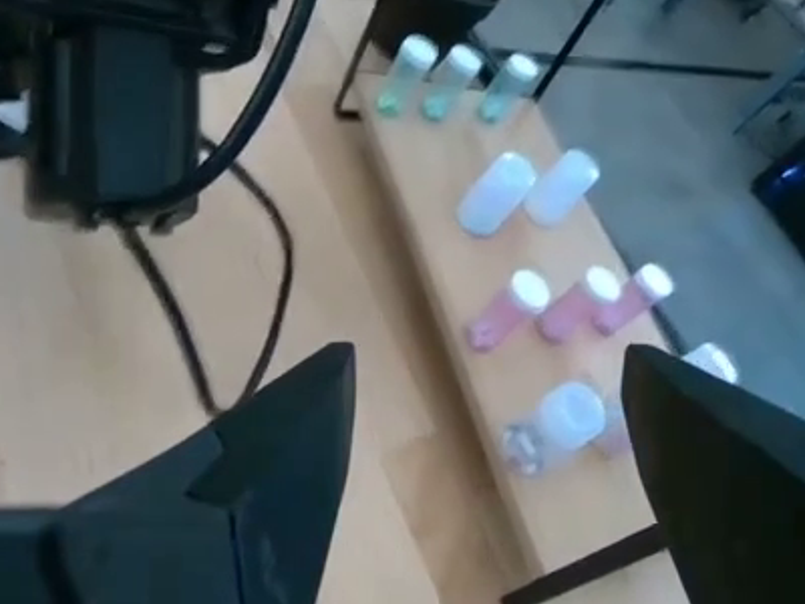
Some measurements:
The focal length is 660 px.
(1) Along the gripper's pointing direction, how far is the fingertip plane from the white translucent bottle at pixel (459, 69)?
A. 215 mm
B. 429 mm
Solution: B
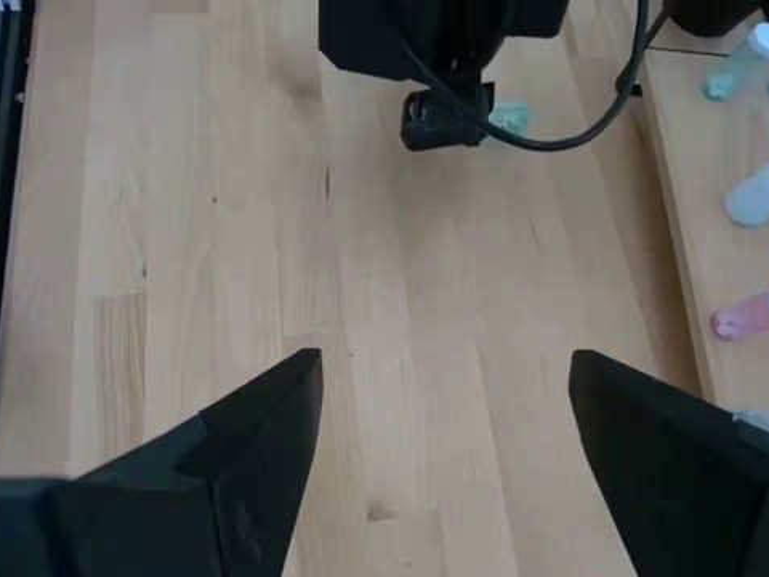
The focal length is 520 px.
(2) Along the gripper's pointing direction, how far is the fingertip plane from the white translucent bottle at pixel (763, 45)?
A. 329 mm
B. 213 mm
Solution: A
